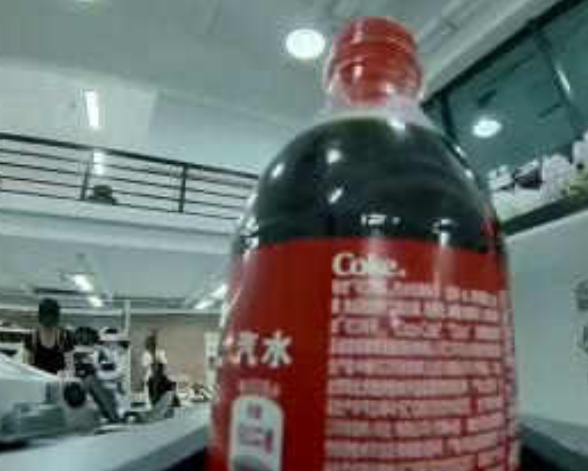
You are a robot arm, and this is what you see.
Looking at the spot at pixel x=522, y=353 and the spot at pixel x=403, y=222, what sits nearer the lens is the spot at pixel x=403, y=222.
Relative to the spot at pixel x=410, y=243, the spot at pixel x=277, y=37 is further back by 4562 mm.
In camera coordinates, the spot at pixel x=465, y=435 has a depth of 53 mm.
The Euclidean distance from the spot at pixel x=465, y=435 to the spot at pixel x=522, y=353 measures 625 mm.
